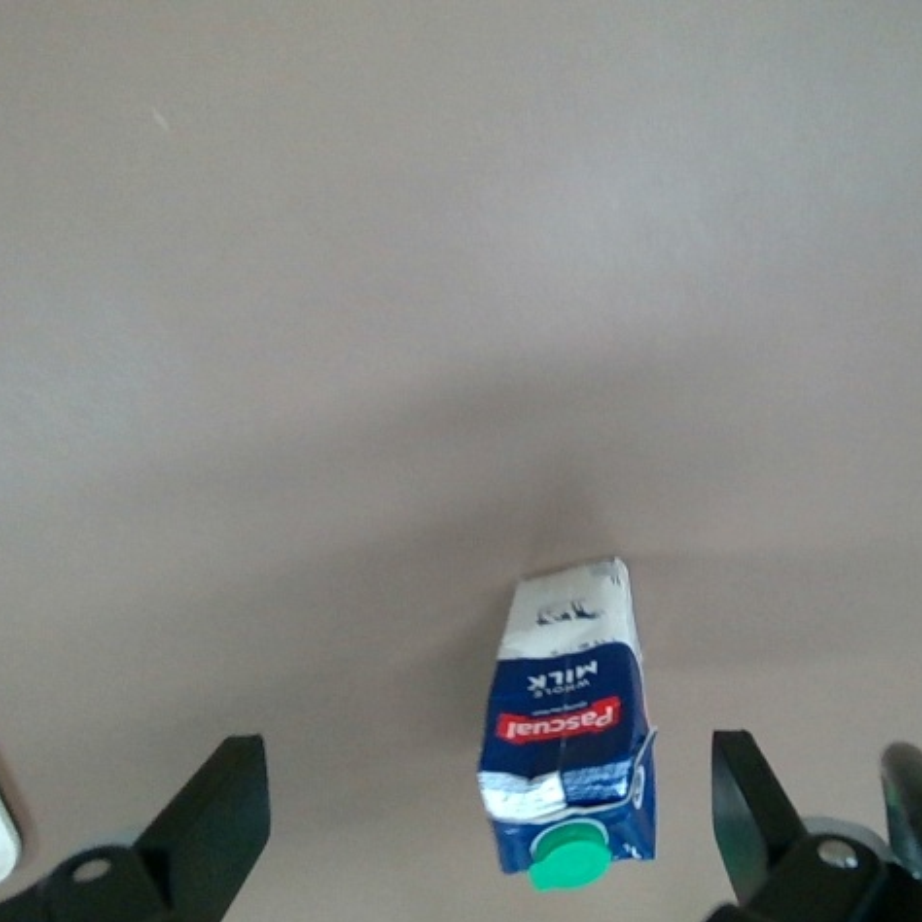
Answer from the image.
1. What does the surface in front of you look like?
It is a plain, smooth, greyish-beige surface.
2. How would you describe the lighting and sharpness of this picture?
Dim, soft lighting with slight blur and grain
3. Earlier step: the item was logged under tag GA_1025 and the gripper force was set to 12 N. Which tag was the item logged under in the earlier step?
The item was logged under tag GA_1025.
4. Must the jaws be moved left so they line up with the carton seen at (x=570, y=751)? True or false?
false
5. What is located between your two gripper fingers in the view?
A blue and white milk carton with a green cap is between the two fingers.
